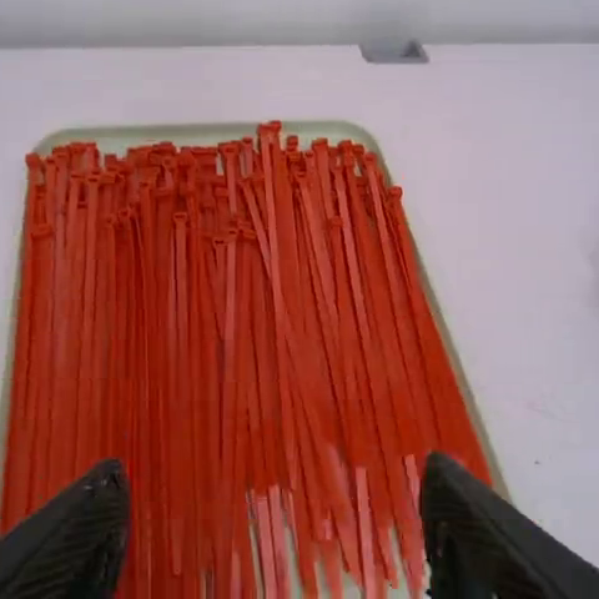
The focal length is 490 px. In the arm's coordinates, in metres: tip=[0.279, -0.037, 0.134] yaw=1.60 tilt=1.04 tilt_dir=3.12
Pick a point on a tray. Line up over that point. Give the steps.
Tray: at (100, 136)
Going straight down, the gripper lands at: (245, 564)
Error right in the image ≈ -0.121 m
Error up in the image ≈ 0.289 m
Image right, in the arm's axes = (cos(yaw), sin(yaw)) = (cos(1.60), sin(1.60)) = (-0.029, 1.000)
Image up, in the arm's axes = (-sin(yaw), cos(yaw)) = (-1.000, -0.029)
Move = error right · image right + error up · image up = -0.121 · (-0.029, 1.000) + 0.289 · (-1.000, -0.029) = (-0.285, -0.129) m
Goal = tip + move = (0.279, -0.037) + (-0.285, -0.129) = (-0.006, -0.166) m
Length of the move = √((-0.285)² + (-0.129)²) = 0.313 m
Lined up before the move (within 0.02 m)? 0.313 ≥ 0.02, so no
